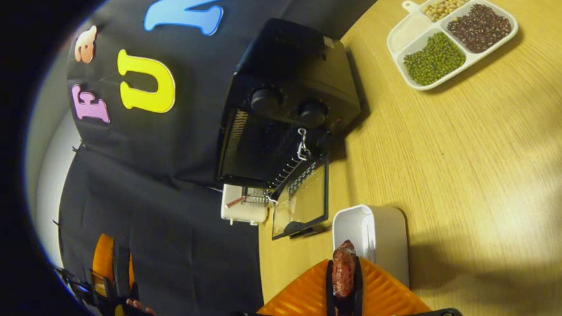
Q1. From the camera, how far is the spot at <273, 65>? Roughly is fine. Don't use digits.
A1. twenty-five centimetres

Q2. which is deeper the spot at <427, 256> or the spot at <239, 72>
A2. the spot at <239, 72>

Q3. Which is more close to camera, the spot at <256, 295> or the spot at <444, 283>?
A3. the spot at <444, 283>

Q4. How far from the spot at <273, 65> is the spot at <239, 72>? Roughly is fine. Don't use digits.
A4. five centimetres

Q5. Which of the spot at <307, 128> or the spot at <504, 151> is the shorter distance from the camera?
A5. the spot at <504, 151>

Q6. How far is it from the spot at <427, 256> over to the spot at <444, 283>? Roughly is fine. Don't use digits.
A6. four centimetres

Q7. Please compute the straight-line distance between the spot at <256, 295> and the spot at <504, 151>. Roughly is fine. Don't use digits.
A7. one hundred fifty-five centimetres

